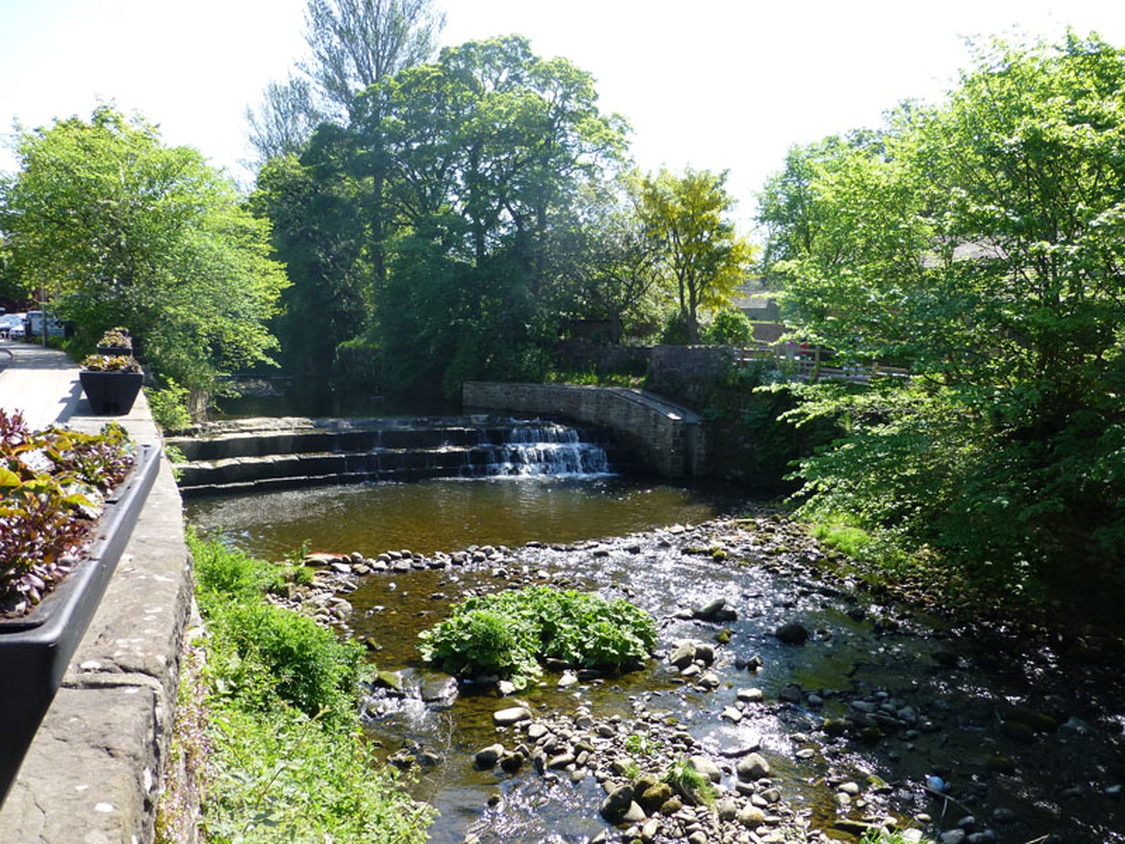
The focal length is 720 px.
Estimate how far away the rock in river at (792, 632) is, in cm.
762.9
